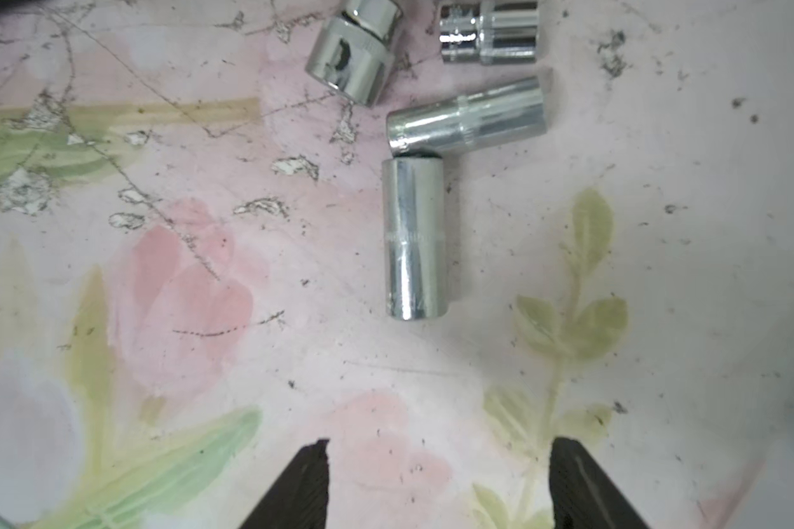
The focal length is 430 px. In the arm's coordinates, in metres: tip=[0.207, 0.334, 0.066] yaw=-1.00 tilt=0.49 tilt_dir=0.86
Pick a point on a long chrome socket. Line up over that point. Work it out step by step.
Long chrome socket: pixel (489, 117)
Spot straight below the gripper: (460, 380)
Error right in the image: about 0.010 m
Error up in the image: about 0.079 m
Image right, in the arm's axes = (cos(yaw), sin(yaw)) = (cos(-1.00), sin(-1.00)) = (0.540, -0.841)
Image up, in the arm's axes = (-sin(yaw), cos(yaw)) = (0.841, 0.540)
Move = error right * image right + error up * image up = 0.010 * (0.540, -0.841) + 0.079 * (0.841, 0.540) = (0.072, 0.034) m
Target = tip + move = (0.207, 0.334) + (0.072, 0.034) = (0.279, 0.368) m
Distance to move = sqrt(0.072^2 + 0.034^2) = 0.080 m
Lined up before moving (within 0.02 m)? 0.080 >= 0.02, so no
